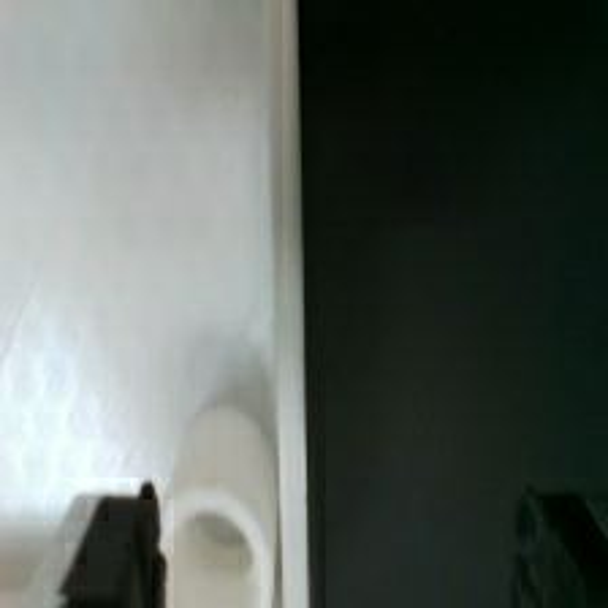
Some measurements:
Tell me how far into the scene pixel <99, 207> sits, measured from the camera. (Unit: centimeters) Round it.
Roughly 13cm.
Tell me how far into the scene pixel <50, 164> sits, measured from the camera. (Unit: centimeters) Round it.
Roughly 12cm.
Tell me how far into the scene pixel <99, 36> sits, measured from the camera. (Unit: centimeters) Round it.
Roughly 12cm.
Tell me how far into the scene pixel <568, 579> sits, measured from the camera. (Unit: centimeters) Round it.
Roughly 7cm.
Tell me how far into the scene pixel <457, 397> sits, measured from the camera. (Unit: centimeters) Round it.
Roughly 14cm.
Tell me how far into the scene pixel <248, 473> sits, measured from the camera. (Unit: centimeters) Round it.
Roughly 12cm.
